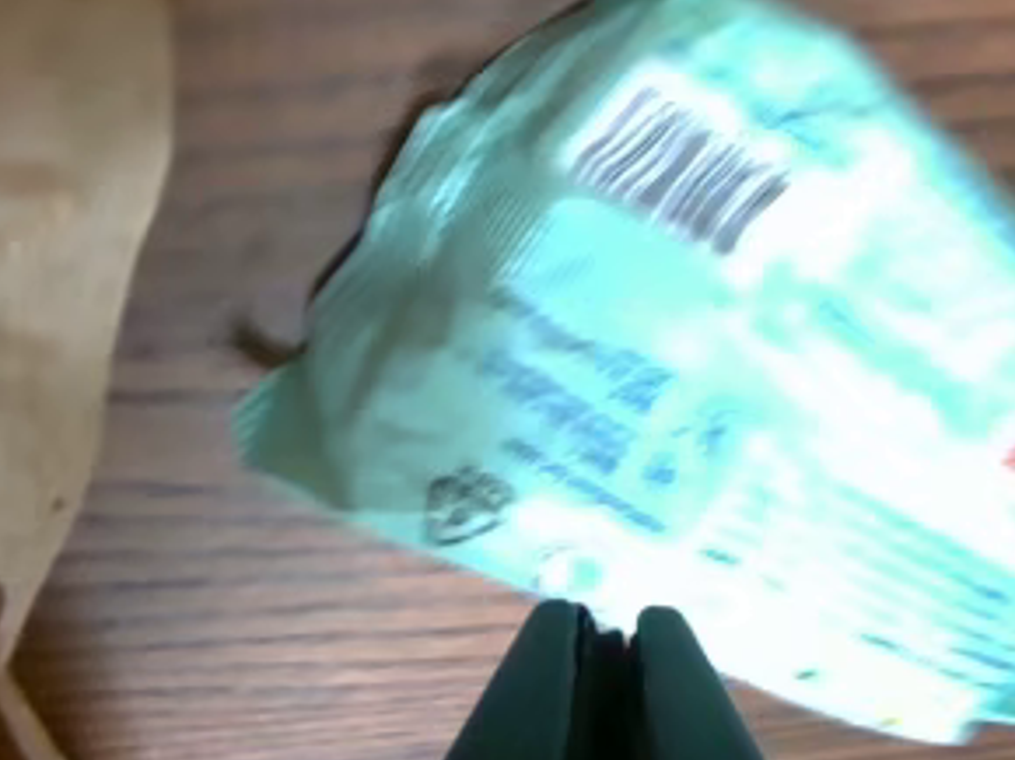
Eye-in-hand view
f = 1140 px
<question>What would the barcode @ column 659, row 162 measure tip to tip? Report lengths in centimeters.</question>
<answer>2.0 cm.</answer>
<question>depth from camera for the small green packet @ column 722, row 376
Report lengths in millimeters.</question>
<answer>131 mm.</answer>
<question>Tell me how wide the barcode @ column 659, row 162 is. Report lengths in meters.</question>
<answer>0.011 m.</answer>
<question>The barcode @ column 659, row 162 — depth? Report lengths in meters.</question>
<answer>0.122 m.</answer>
